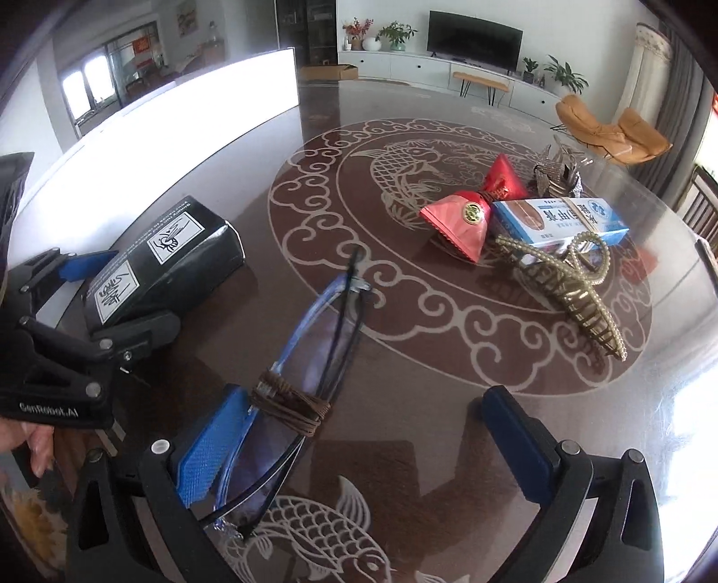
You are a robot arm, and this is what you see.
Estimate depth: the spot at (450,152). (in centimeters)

Roughly 23.9 centimeters.

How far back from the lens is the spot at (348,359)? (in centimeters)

12.5 centimeters from the camera.

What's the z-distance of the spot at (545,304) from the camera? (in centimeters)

Its depth is about 14.2 centimeters.

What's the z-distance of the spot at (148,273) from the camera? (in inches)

It's about 4.4 inches away.

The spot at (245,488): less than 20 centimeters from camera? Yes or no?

yes

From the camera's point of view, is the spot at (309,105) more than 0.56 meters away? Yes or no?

no

